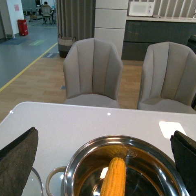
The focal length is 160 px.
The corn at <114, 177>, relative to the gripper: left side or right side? Should be right.
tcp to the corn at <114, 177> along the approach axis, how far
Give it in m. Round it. 0.13 m ahead.
